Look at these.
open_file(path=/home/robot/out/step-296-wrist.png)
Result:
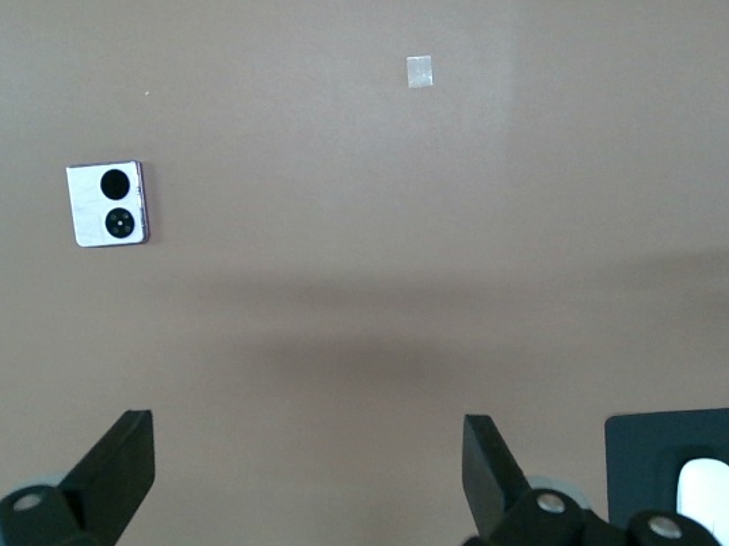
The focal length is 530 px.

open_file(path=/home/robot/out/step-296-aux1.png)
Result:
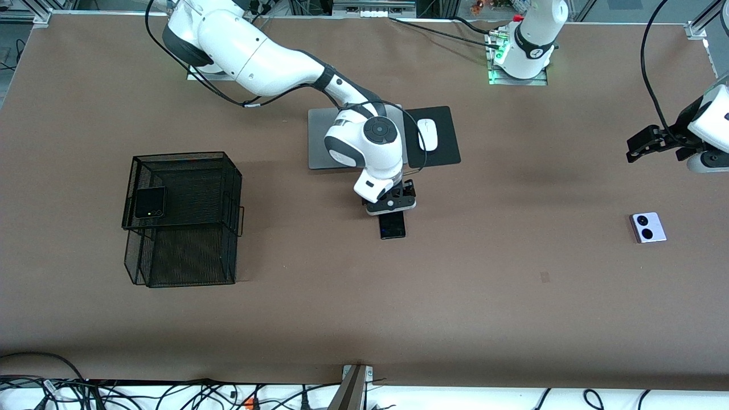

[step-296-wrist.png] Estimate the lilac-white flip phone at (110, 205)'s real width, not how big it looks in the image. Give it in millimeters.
79 mm.

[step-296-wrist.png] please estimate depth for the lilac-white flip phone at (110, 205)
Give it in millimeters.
541 mm.

